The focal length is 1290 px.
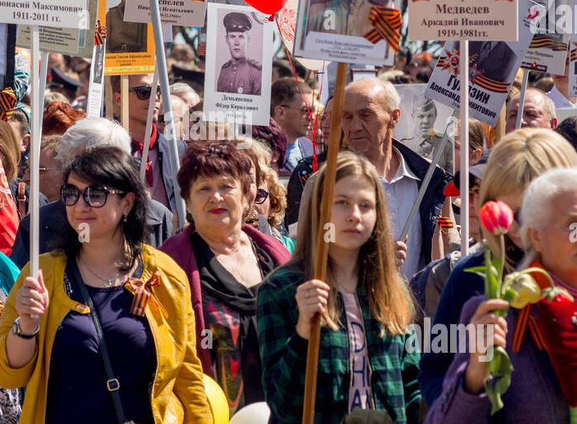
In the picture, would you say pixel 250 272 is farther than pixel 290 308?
Yes

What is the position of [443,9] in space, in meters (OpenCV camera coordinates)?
(0.61, -0.80, 5.09)

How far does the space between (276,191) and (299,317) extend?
213 centimetres

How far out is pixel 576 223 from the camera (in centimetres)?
344

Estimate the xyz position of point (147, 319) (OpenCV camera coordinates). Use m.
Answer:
(-0.46, 0.35, 4.23)

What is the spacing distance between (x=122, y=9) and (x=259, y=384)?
11.7 ft

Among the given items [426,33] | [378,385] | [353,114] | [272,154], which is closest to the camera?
[378,385]

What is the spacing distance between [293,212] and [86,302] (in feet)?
8.94

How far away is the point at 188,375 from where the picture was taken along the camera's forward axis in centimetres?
435

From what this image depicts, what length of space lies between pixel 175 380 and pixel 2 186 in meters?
2.29

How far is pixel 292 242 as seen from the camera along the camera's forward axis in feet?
19.1

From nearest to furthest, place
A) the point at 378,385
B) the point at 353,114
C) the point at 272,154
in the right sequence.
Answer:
the point at 378,385 < the point at 353,114 < the point at 272,154

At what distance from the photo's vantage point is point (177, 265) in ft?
14.7

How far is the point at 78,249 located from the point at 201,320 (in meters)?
0.64

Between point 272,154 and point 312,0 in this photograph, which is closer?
point 312,0

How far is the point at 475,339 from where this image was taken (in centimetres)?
332

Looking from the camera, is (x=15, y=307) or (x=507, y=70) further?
(x=507, y=70)

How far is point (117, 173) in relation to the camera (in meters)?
4.33

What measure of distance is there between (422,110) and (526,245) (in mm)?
4681

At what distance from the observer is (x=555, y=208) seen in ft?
11.4

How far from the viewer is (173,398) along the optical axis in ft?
14.3

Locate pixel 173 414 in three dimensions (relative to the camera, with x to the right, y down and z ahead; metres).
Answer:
(-0.38, 0.67, 4.30)

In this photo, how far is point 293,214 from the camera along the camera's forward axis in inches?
270
